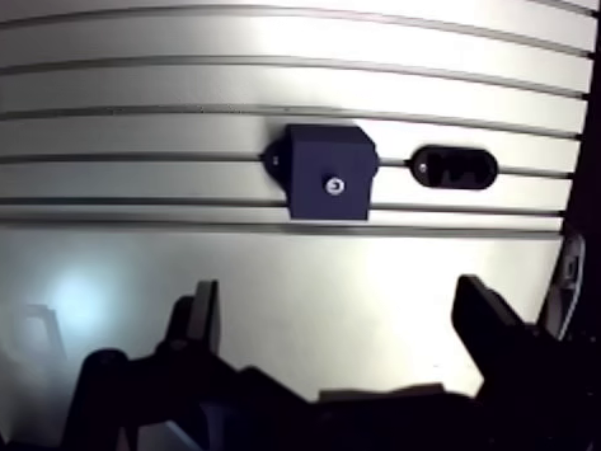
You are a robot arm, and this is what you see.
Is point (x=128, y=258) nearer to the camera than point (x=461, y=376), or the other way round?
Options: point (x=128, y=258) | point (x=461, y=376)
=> point (x=128, y=258)
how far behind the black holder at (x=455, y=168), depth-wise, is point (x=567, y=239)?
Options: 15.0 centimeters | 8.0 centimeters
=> 8.0 centimeters
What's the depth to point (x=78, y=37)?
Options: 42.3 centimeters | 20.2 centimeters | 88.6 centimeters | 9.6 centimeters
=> 42.3 centimeters
